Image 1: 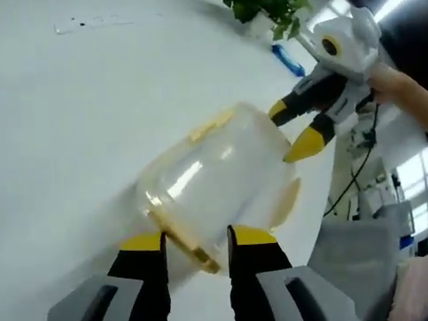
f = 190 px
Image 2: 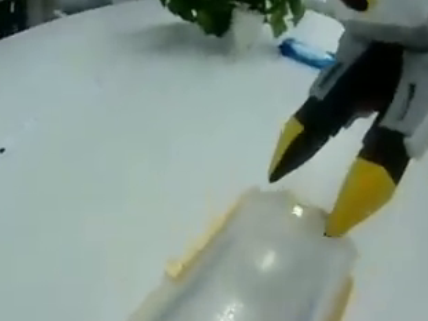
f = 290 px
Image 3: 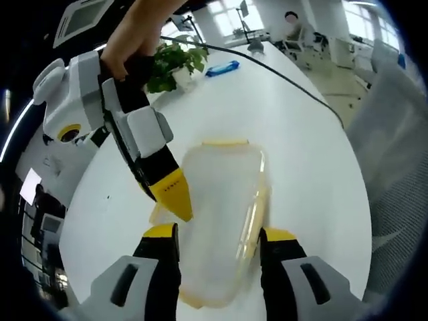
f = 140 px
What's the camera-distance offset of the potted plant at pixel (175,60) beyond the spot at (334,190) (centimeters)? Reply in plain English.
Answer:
By about 34.0 cm.
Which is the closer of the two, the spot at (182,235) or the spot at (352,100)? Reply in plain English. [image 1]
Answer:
The closer one is the spot at (182,235).
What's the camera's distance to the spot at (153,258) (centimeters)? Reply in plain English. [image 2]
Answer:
It's roughly 24.8 cm from the lens.
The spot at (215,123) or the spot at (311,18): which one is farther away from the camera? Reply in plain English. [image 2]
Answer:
The spot at (311,18) is deeper.
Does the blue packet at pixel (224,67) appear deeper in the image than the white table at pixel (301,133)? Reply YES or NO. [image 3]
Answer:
YES
